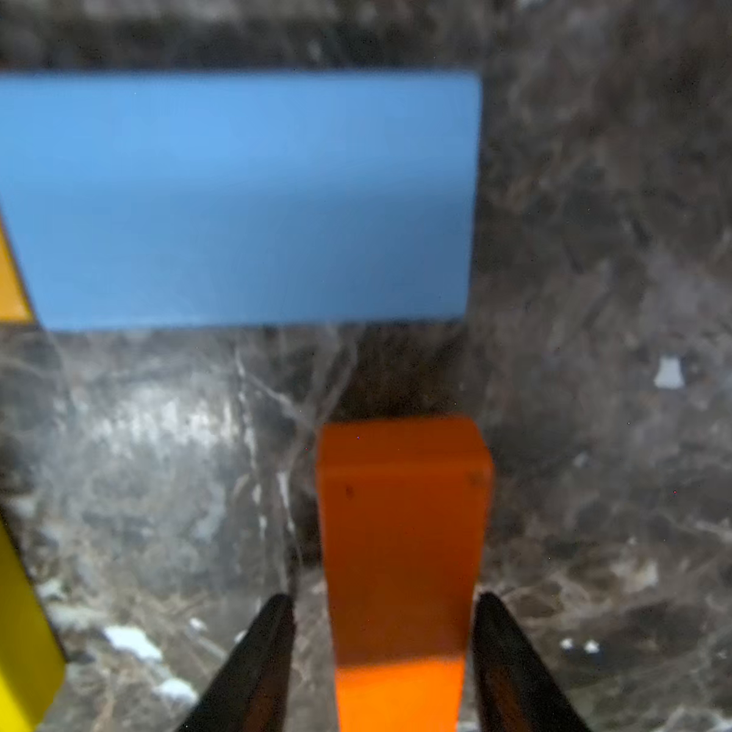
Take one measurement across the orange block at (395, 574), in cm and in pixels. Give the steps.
True size ≈ 2.9 cm
Opposite edges: (326, 574), (477, 574)
Size in pixels = 477 − 326 = 151 px
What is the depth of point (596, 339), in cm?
7.9
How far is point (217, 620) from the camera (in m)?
0.10
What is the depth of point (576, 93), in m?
0.06
